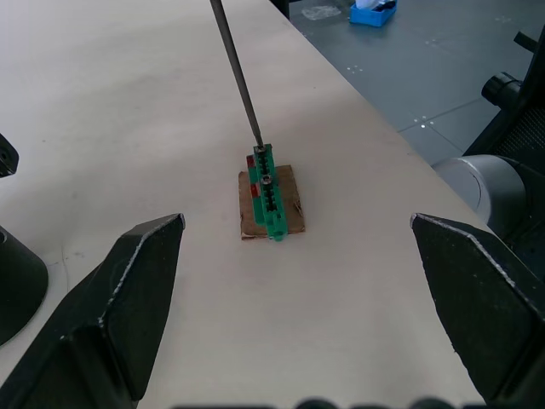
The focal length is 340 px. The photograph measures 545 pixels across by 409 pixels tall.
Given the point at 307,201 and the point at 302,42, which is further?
the point at 302,42

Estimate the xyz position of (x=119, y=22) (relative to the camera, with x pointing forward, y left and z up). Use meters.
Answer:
(0.321, 0.146, 0.172)

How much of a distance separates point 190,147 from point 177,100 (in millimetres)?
52

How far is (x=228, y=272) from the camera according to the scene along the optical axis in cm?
13.9

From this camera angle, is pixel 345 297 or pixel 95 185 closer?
pixel 345 297

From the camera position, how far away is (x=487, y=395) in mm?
68

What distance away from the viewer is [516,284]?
0.062 meters

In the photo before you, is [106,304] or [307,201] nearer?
[106,304]

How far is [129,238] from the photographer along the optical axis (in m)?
0.076

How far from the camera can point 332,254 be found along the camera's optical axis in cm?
13.9

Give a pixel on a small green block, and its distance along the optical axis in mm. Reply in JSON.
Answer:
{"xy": [269, 198], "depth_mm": 144}

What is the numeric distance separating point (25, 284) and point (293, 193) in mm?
114

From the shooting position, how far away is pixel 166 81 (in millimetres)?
242

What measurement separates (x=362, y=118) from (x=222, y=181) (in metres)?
0.087

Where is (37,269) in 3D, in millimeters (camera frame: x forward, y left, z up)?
(137, 96, -28)

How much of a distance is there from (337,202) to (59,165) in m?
0.160

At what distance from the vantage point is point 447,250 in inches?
3.19

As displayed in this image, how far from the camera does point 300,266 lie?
137 millimetres
